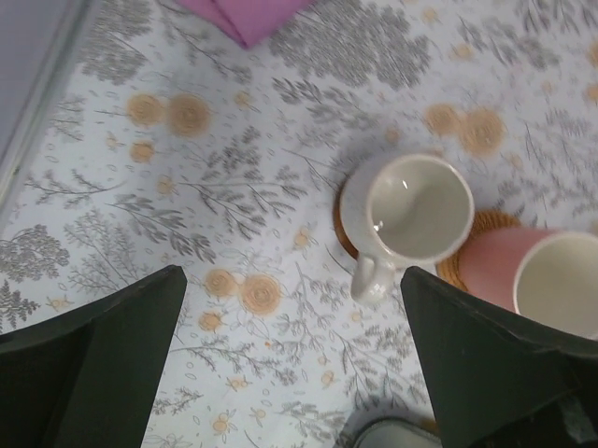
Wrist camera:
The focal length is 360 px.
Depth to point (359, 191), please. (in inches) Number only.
10.8
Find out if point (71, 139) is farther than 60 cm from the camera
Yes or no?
no
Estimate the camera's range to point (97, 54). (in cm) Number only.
32.8
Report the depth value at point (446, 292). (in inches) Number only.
4.5
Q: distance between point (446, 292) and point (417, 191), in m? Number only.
0.236
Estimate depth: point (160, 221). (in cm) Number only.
34.1
